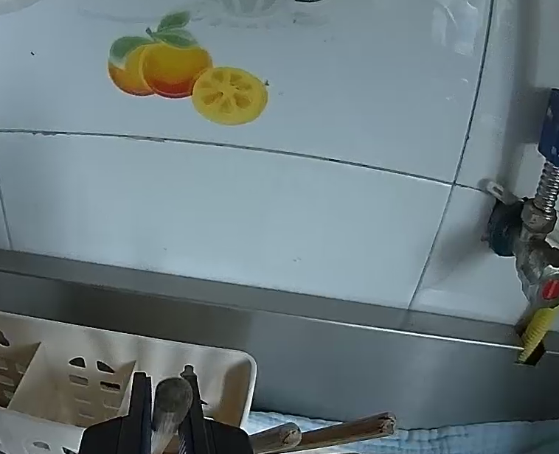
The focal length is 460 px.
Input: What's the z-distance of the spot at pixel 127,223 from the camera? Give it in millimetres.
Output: 319mm
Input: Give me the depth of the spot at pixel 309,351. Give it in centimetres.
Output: 33.9cm
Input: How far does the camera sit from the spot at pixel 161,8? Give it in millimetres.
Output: 242mm
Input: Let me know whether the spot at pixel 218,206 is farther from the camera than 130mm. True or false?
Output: true
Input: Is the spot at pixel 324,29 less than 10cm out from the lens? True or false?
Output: false
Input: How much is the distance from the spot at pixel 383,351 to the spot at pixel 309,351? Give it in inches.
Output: 2.3in
